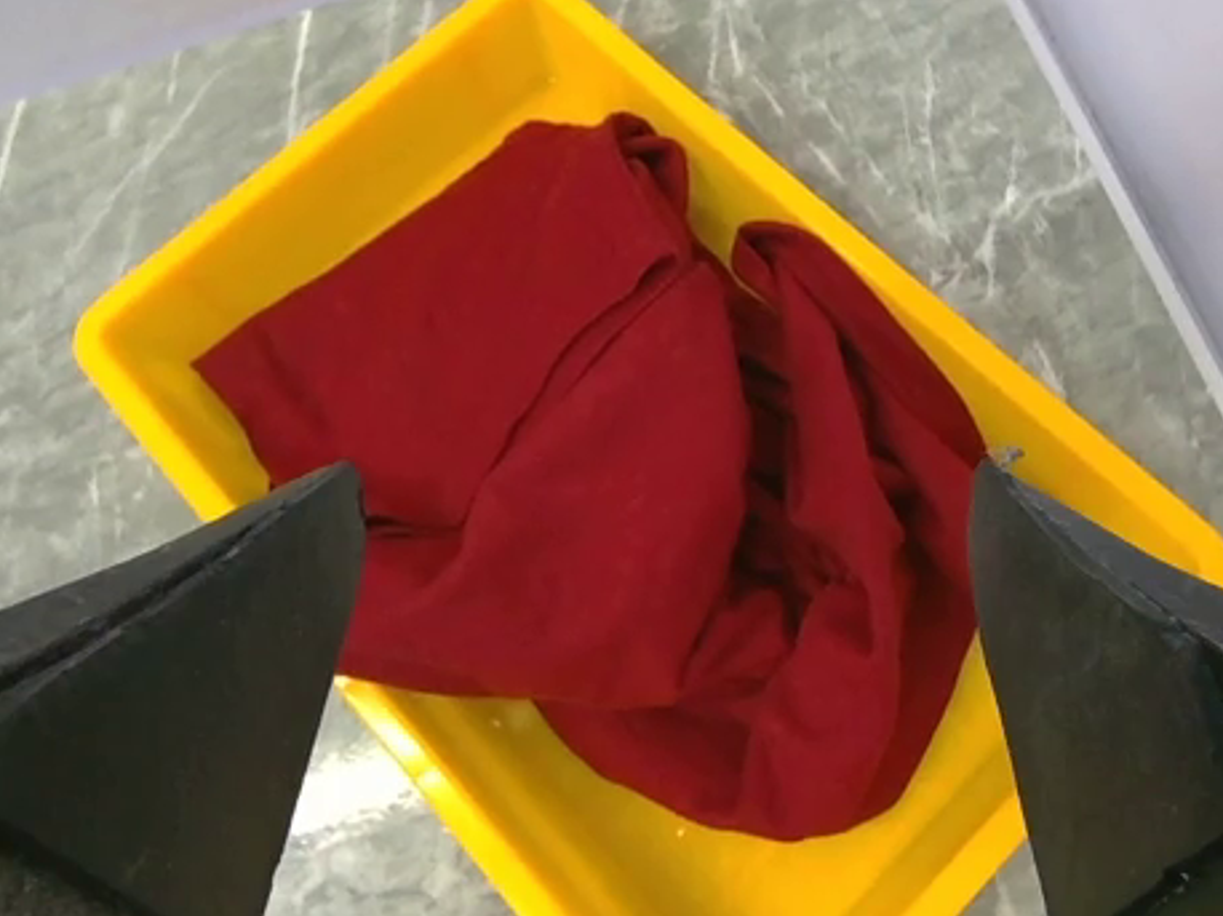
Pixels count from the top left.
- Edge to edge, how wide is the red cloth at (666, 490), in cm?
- 22 cm.
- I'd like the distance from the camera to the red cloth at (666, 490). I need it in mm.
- 352 mm.
